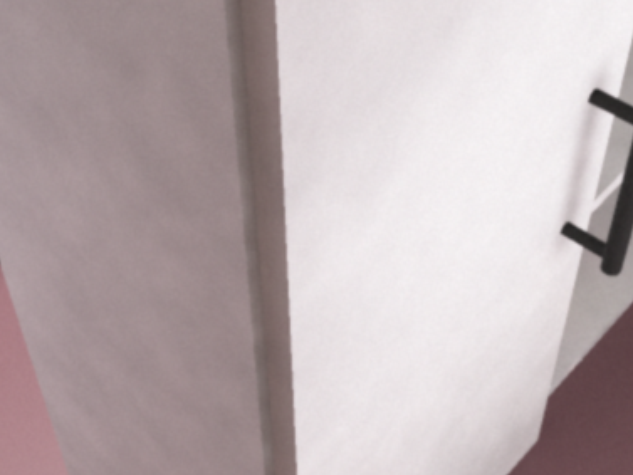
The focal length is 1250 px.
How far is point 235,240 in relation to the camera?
445 millimetres

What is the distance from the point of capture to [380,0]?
1.301ft

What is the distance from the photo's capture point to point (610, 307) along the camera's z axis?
95.9 cm

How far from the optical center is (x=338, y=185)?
442 mm

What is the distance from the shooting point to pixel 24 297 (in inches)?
26.08

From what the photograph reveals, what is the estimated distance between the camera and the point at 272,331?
0.486 m
